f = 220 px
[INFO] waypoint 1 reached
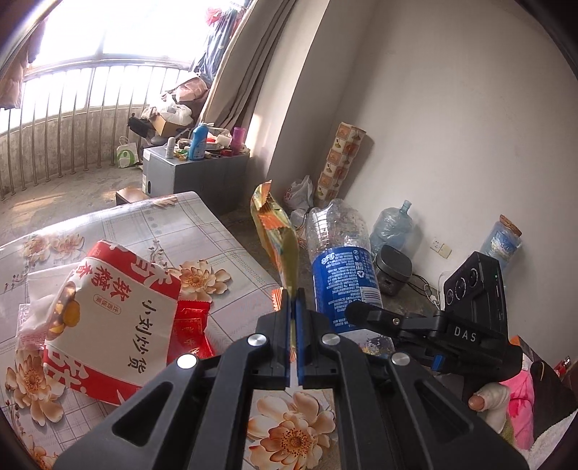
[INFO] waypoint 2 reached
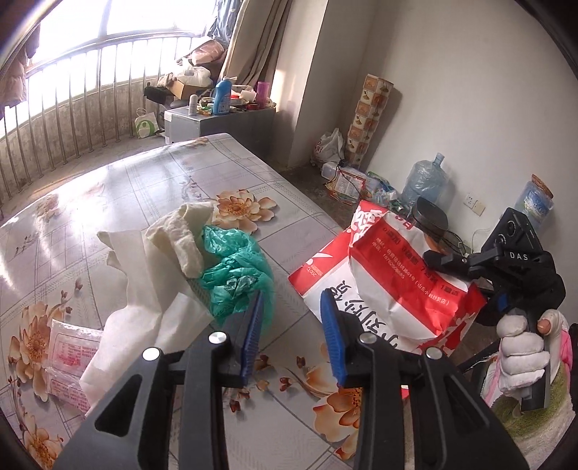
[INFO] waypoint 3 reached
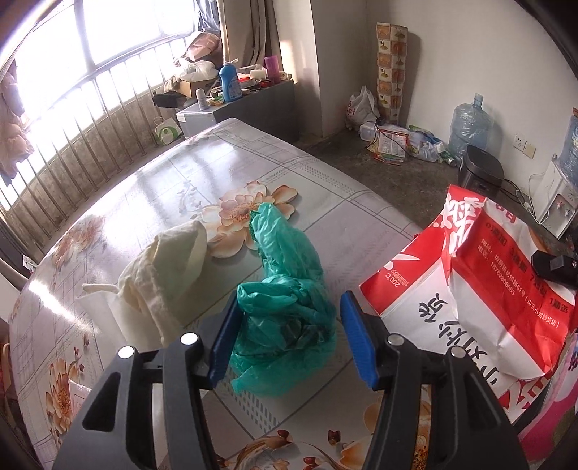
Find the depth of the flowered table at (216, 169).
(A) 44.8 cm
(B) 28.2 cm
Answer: (B) 28.2 cm
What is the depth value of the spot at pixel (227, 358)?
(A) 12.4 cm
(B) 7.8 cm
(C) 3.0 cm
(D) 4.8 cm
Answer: (B) 7.8 cm
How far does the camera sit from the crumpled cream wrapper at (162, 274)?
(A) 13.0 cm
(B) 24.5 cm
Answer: (A) 13.0 cm
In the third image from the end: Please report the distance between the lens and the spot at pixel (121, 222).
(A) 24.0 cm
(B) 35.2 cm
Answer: (B) 35.2 cm
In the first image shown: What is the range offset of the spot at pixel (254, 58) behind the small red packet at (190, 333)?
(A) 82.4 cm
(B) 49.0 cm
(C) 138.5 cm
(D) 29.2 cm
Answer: (A) 82.4 cm
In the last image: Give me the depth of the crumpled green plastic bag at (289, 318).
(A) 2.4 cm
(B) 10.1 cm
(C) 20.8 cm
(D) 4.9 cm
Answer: (B) 10.1 cm
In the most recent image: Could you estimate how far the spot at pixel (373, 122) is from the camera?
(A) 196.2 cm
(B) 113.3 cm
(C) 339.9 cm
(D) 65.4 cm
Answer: (B) 113.3 cm
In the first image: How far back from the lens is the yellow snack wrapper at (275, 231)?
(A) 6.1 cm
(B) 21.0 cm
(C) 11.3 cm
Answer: (C) 11.3 cm
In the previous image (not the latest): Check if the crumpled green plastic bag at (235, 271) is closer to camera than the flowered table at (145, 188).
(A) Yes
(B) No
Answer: (A) Yes
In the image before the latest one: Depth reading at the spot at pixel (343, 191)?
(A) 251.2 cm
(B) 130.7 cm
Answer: (B) 130.7 cm
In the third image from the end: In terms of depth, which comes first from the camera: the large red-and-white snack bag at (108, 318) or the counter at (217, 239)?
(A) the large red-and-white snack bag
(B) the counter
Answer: (A) the large red-and-white snack bag
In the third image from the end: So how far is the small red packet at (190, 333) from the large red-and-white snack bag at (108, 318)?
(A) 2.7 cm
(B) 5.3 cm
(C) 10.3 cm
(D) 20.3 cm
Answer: (C) 10.3 cm
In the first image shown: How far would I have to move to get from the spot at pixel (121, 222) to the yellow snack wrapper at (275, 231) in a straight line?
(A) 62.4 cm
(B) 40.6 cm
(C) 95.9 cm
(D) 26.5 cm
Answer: (B) 40.6 cm
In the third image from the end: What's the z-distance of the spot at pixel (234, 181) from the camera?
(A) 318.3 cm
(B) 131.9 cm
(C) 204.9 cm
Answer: (B) 131.9 cm
